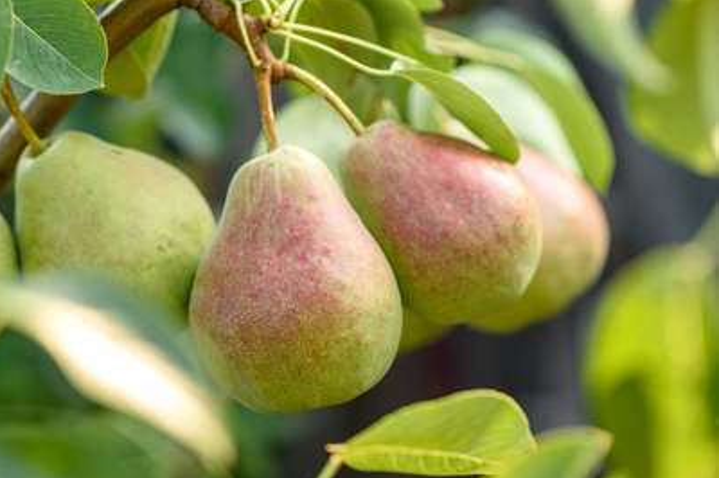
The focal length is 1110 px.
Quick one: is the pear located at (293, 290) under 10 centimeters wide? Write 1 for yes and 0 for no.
1
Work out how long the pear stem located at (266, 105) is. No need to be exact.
~3 centimeters
